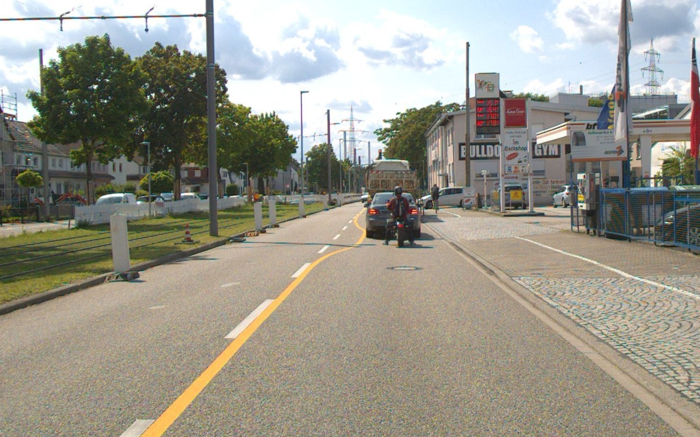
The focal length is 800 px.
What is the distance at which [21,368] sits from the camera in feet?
24.4

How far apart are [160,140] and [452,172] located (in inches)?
1043

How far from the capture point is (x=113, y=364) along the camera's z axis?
24.2 feet

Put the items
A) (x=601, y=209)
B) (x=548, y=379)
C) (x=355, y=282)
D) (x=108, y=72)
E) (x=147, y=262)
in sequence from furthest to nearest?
(x=108, y=72), (x=601, y=209), (x=147, y=262), (x=355, y=282), (x=548, y=379)

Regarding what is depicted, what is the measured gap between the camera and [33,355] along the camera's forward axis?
8.01 meters

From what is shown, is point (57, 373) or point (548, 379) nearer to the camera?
point (548, 379)

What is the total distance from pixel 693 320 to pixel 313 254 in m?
12.1

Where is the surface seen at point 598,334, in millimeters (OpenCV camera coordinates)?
(2617, 1171, 8328)

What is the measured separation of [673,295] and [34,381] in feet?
25.7

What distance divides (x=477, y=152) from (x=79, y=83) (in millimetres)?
35467

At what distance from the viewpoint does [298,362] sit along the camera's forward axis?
7262mm

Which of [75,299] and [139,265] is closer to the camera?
[75,299]

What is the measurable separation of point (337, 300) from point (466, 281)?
296 centimetres

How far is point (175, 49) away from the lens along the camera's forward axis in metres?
60.6

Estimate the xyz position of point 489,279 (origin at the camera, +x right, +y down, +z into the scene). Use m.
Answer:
(2.43, 1.01, 13.83)

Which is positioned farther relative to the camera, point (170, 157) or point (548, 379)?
point (170, 157)

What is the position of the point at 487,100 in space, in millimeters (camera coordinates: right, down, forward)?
(7506, -6167, 43126)

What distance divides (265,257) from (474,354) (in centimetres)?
1262

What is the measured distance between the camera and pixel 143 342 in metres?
8.37

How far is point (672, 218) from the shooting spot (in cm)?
1707

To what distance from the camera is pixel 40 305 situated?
40.5 ft

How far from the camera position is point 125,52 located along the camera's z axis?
42.4m

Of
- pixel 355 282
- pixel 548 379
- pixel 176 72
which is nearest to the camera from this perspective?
pixel 548 379
